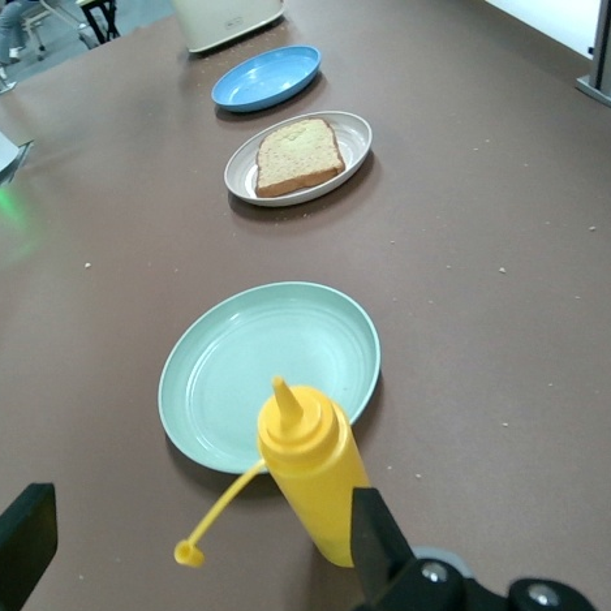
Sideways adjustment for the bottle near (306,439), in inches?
For the bottle near (306,439): 1.6 inches right.
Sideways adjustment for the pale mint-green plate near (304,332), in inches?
For the pale mint-green plate near (304,332): 2.8 inches right.
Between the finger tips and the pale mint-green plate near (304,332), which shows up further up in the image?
The pale mint-green plate near (304,332) is further up in the image.
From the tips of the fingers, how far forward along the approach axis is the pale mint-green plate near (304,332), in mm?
Approx. 309 millimetres.
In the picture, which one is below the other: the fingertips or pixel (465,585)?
Pixel (465,585) appears below the fingertips in the picture.
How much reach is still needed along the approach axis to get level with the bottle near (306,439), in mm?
About 65 millimetres along the axis.
